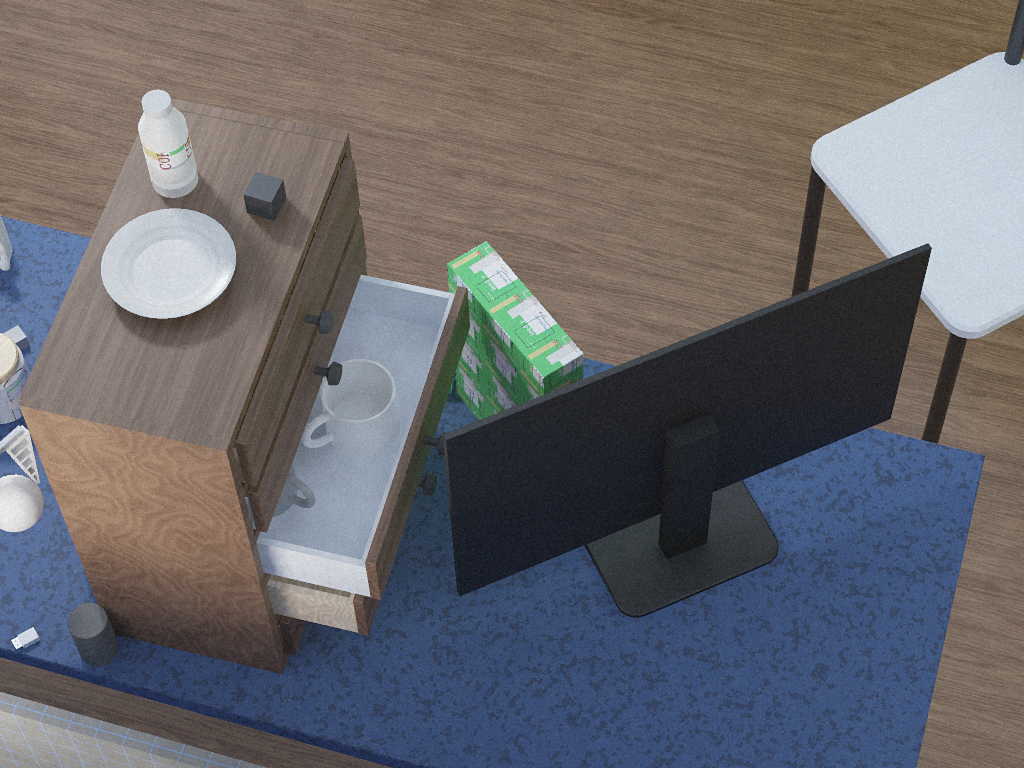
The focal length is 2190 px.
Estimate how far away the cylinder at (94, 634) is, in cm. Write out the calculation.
Real span ≈ 4.5 cm
Endpoints: (75, 642), (111, 627)
Apparent span = √((111 - 75)² + (642 - 627)²) = 39 px
Distance from the camera = focal length · real span / apparent span = 2190 · 4.5 / 39 = 252.7 cm
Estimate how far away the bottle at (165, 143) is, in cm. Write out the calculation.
Real span ≈ 5.0 cm
Endpoints: (143, 149), (189, 137)
Apparent span = √((189 - 143)² + (149 - 137)²) = 48 px
Distance from the camera = focal length · real span / apparent span = 2190 · 5.0 / 48 = 228.1 cm
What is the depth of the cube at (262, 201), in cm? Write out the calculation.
Real span ≈ 4.3 cm
Endpoints: (259, 215), (270, 176)
Apparent span = √((270 - 259)² + (215 - 176)²) = 41 px
Distance from the camera = focal length · real span / apparent span = 2190 · 4.3 / 41 = 229.7 cm
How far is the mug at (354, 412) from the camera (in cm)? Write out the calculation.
Real span ≈ 11.1 cm
Endpoints: (346, 453), (365, 359)
Apparent span = √((365 - 346)² + (453 - 359)²) = 96 px
Distance from the camera = focal length · real span / apparent span = 2190 · 11.1 / 96 = 253.2 cm
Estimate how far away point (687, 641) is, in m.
2.658
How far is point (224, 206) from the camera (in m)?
2.366
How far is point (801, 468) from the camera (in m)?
2.785
